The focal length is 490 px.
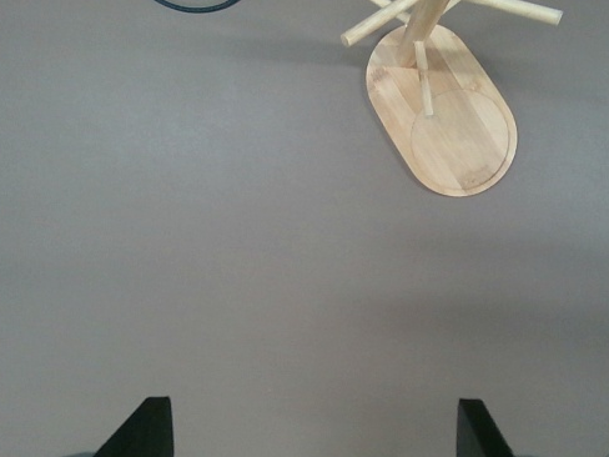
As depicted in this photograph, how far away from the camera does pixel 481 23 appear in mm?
569

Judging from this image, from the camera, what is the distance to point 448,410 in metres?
0.618

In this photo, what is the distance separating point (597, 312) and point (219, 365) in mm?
495

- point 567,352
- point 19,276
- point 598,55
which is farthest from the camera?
point 19,276

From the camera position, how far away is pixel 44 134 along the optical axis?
2.050ft

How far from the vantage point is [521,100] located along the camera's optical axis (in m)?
0.573

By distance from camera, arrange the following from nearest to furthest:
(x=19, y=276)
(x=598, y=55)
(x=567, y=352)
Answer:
(x=598, y=55) < (x=567, y=352) < (x=19, y=276)

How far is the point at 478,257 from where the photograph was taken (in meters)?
0.595

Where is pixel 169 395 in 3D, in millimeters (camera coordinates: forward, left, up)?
(646, 177, -220)

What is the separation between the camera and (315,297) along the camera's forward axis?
61.8cm

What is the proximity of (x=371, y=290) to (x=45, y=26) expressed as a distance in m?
0.508

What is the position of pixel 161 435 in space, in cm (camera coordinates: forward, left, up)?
(14.7, 4.3, -6.2)

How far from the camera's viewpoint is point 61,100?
0.619m

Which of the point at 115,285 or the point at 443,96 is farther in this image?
the point at 115,285

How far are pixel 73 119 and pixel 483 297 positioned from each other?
1.832 feet

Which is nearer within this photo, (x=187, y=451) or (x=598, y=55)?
(x=598, y=55)

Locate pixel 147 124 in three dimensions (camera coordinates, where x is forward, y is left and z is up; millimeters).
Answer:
(614, 190, 127)

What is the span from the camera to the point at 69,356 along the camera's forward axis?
0.652 metres

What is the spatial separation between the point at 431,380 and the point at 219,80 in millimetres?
463

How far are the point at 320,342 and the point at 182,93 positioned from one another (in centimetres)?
35.5

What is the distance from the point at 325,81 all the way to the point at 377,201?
0.520 ft

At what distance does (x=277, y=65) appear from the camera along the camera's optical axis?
0.594 meters
